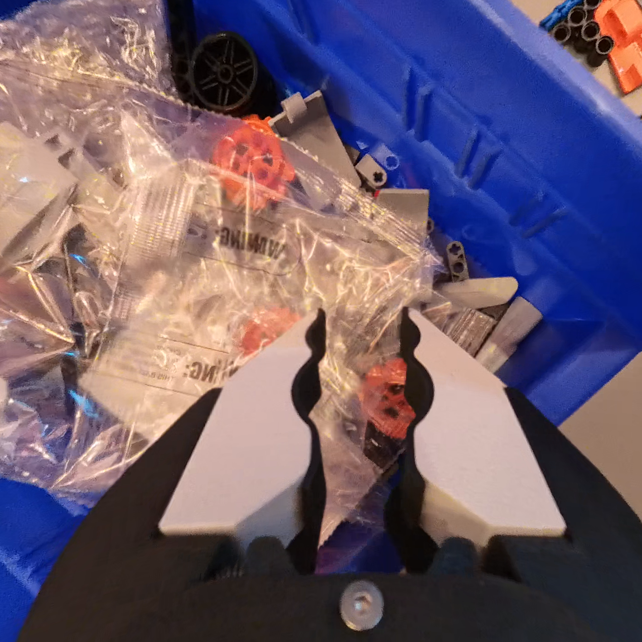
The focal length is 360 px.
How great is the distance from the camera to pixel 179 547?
0.060 meters

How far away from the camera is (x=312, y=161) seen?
14.7 cm

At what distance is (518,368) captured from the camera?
0.138 m

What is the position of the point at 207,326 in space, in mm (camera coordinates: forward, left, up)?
(142, 40, -3)

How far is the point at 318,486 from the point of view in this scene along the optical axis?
0.245 ft

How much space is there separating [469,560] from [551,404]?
0.082 m

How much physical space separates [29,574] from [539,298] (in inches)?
8.32

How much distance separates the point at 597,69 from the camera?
0.493ft

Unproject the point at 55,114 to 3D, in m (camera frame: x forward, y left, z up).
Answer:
(0.147, 0.091, 0.071)

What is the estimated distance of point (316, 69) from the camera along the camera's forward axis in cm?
14.1

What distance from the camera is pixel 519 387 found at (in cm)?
12.6

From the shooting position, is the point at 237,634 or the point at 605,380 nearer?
the point at 237,634

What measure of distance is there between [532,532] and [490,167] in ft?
0.302

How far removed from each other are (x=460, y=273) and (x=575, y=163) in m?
0.084

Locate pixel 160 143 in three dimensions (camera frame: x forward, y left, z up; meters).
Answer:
(0.148, 0.057, 0.063)

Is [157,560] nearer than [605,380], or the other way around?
[157,560]

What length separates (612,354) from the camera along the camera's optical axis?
0.349ft

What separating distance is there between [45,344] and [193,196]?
7.3 cm

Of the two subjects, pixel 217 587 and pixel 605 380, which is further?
pixel 605 380

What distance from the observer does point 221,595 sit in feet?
0.161

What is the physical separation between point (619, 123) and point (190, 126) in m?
0.139
